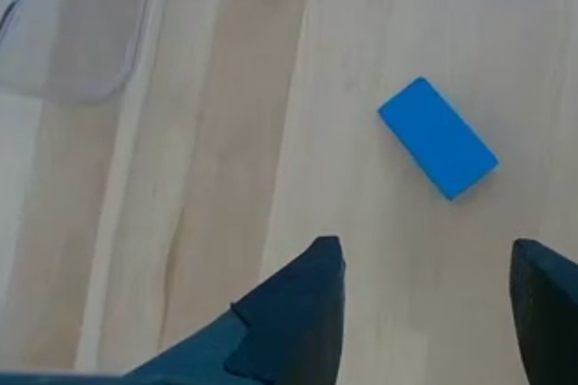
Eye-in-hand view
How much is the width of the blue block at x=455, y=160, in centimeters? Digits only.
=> 3.0
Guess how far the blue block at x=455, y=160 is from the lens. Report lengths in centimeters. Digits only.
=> 29.1
